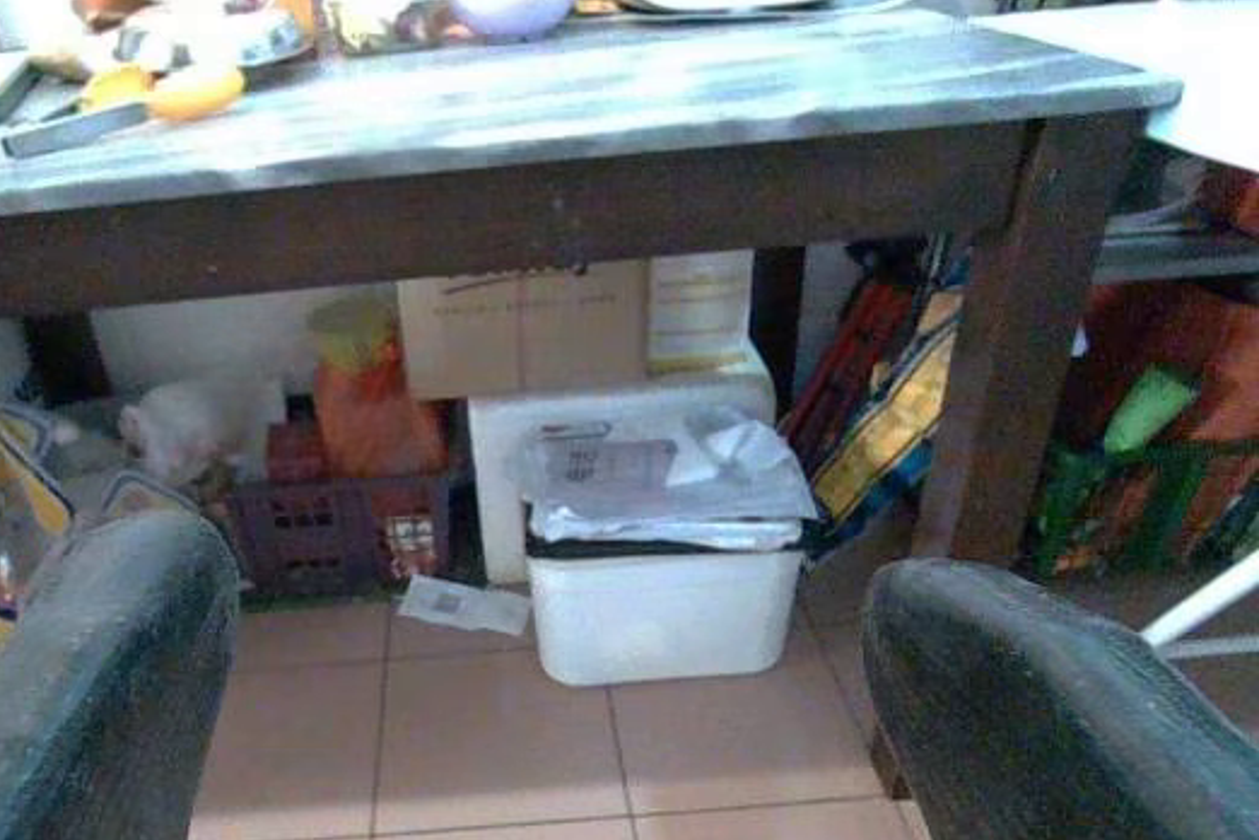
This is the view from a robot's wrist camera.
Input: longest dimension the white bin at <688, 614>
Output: I make the white bin at <688, 614> about 28.6 centimeters.
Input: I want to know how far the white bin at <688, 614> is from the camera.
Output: 109.4 centimeters, roughly.
